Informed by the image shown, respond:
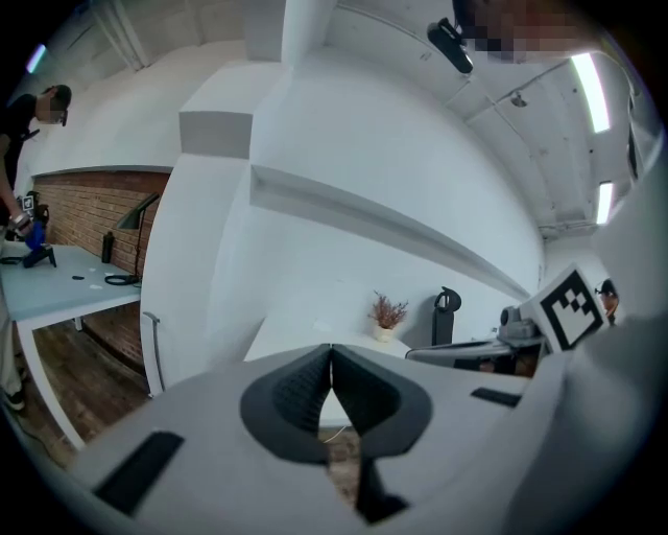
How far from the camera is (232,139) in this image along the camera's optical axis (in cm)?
50.5

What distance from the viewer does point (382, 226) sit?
0.952m

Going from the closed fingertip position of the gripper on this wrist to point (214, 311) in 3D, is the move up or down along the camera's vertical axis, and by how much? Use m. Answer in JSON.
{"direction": "down", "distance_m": 0.154}

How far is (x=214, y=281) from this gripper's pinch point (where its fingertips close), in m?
0.684

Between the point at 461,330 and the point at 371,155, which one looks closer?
the point at 371,155

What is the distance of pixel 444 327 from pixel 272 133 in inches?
59.46

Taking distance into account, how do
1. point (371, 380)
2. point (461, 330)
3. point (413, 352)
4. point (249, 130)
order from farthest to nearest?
point (461, 330) → point (249, 130) → point (413, 352) → point (371, 380)

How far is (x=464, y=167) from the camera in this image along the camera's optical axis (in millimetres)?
1019

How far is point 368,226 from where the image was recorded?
0.927 meters

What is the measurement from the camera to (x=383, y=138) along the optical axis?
793 mm

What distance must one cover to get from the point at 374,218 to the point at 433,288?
2.288 feet

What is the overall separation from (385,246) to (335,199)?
41.9cm

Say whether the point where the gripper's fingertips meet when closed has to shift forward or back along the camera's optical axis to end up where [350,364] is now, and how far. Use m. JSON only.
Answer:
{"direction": "back", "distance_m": 0.031}

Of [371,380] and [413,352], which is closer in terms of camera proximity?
[371,380]

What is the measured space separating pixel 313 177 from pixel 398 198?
0.471 m

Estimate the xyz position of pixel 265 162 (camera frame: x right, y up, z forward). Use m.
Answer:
(-0.315, 0.486, 0.626)

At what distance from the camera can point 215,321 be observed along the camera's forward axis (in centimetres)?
62.2

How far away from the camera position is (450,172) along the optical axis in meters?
0.949

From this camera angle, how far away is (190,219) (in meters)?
0.527

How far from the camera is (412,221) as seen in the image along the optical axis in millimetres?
857

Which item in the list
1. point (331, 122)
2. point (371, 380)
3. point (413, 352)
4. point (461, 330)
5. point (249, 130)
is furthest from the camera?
point (461, 330)

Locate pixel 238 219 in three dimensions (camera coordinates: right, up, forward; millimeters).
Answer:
(-455, 223, 676)

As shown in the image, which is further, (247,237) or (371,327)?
(371,327)

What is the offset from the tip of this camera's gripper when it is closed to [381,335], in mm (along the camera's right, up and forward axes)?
(259, -332, 702)

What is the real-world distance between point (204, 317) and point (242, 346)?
0.300 meters

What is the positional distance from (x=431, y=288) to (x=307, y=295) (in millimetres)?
902

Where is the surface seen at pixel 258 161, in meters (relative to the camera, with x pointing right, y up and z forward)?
(-0.350, 0.491, 0.618)
